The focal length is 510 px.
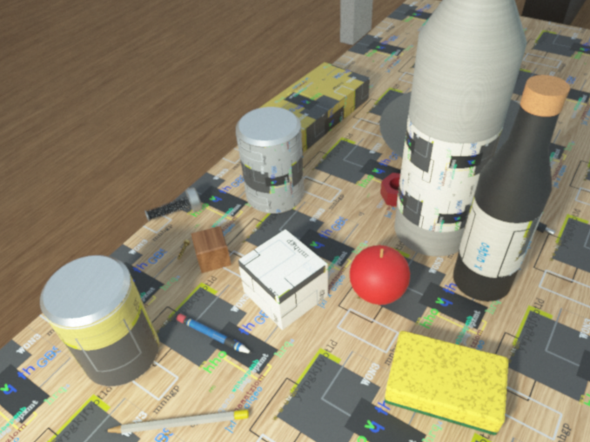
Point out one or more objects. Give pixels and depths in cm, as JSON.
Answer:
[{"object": "can", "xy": [101, 319], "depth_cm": 40.5}, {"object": "bolt", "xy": [177, 205], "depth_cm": 62.2}, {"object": "box", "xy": [323, 100], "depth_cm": 73.3}]

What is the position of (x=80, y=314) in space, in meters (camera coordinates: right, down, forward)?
(-0.170, 0.074, 0.403)

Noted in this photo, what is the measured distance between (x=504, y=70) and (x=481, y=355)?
24.3cm

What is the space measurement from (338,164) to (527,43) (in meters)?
0.471

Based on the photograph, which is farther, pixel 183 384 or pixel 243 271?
pixel 243 271

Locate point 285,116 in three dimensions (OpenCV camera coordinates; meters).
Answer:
(-0.010, -0.120, 0.583)

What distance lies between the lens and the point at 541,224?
0.580 m

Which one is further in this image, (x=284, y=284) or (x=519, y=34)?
(x=284, y=284)

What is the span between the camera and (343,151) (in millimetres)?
709

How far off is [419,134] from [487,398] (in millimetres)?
239

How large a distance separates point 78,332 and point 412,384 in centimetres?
28.0

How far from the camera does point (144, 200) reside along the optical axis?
1.618 metres

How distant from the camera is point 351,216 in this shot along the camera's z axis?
0.620 meters

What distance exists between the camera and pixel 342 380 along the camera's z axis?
1.542 ft

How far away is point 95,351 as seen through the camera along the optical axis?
428 mm

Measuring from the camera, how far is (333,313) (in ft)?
1.713

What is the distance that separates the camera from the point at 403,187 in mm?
541
